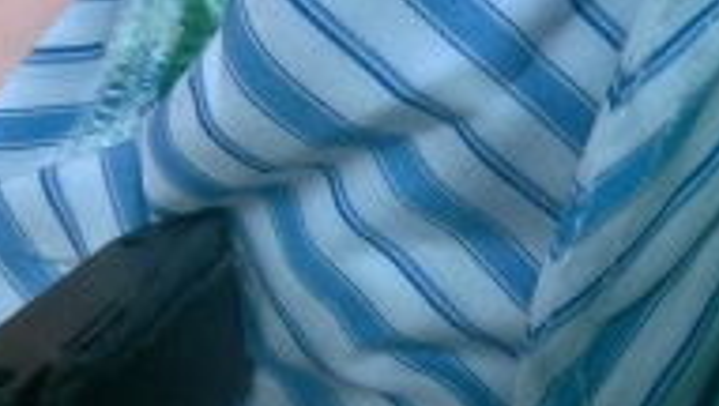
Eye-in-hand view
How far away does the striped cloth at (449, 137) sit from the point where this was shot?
Approx. 0.083 m
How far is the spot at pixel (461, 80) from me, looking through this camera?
Approx. 0.079 m
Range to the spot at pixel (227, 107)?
Approx. 0.084 m
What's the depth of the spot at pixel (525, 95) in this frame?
Approx. 0.079 m
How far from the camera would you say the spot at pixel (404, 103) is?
Approx. 0.081 m
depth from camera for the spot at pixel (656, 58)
Approx. 0.071 m
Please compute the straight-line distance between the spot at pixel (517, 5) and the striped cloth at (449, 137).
Approx. 0.015 m
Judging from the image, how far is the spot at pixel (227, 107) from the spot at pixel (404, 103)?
Approx. 0.017 m
